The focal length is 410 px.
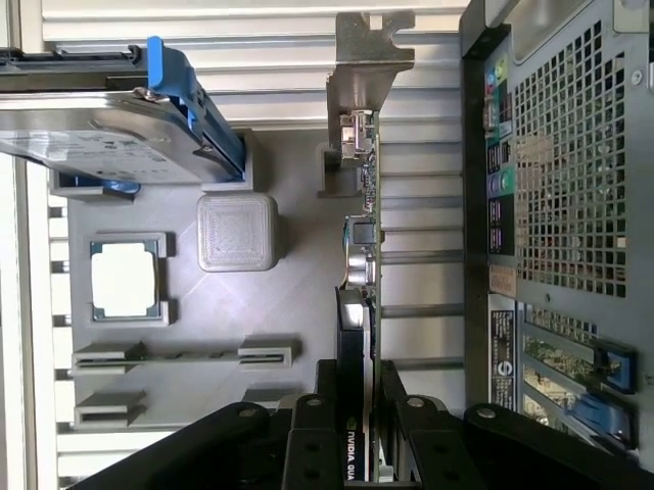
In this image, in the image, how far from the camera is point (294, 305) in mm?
287

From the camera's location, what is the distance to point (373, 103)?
160mm

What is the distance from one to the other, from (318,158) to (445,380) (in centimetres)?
18.4

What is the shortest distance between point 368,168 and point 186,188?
6.35 inches

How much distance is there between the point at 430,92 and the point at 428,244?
0.361 feet

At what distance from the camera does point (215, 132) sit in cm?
19.1

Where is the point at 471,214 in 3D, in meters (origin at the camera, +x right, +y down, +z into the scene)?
(0.097, -0.023, 0.272)

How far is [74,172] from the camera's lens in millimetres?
235

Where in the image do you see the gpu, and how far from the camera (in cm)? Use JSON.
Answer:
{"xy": [360, 255], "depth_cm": 16.0}

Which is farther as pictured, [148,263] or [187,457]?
[148,263]

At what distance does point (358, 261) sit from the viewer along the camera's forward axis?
16.0 cm

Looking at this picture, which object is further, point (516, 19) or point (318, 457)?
point (516, 19)

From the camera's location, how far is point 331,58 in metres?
0.289

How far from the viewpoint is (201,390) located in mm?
286

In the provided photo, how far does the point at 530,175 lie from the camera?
21.8cm

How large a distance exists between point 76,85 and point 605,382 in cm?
22.5

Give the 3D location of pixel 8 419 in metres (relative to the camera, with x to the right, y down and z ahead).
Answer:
(-0.233, 0.124, 0.292)

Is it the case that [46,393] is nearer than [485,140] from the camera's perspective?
No
